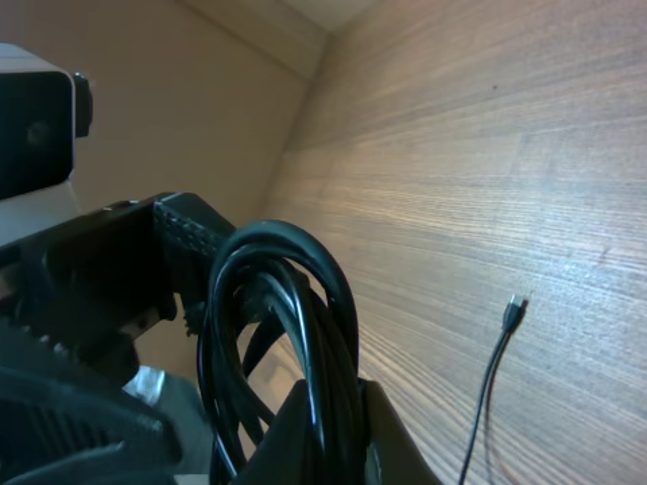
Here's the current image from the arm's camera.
(1) Which is the closer of the two, pixel <8, 28> or pixel <375, 348>? Answer in a sentence.
Solution: It looks like pixel <375, 348> is nearer.
(2) Which is the closer of the two, pixel <301, 410> or pixel <256, 134>? Answer in a sentence.
Solution: It looks like pixel <301, 410> is nearer.
(3) Which is the closer of the two, pixel <360, 63> or pixel <312, 387>? Answer in a sentence.
Solution: It looks like pixel <312, 387> is nearer.
(4) Need depth of pixel <189, 290> from the camera. Answer in a sentence.
Solution: It's about 19.6cm away.
(5) How far is pixel <360, 63> from pixel <8, 28>? Answer in a sentence.
Solution: My estimate is 56.9cm.
(6) Can you measure pixel <312, 387> to pixel <189, 290>? Answer in a sentence.
Solution: It's about 13.2cm.
(7) distance from pixel <301, 410> to pixel <256, 134>? Tell me briefly.
Solution: Around 87.2cm.
